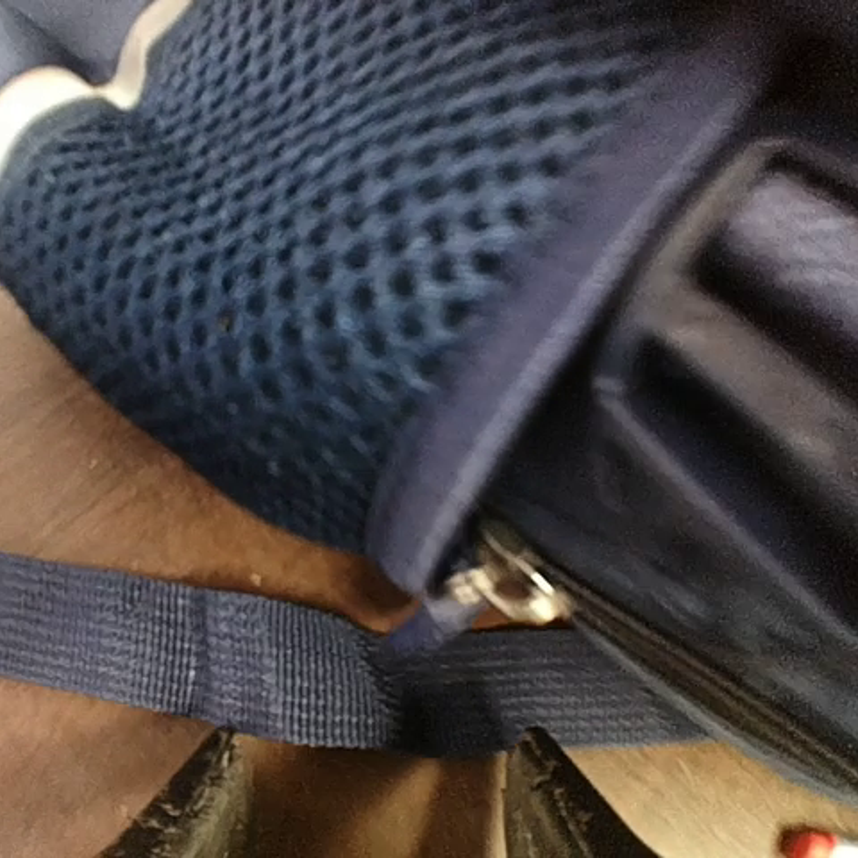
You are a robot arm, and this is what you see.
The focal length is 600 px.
[INFO] fingertip plane to the loose navy strap seen at <145, 646>: 1.6 centimetres
[INFO] the metal zip puller seen at <510, 592> left/right of gripper: right
[INFO] lateral gap to the loose navy strap seen at <145, 646>: left 4.4 centimetres
[INFO] the metal zip puller seen at <510, 592> z distance from camera: 6.7 centimetres
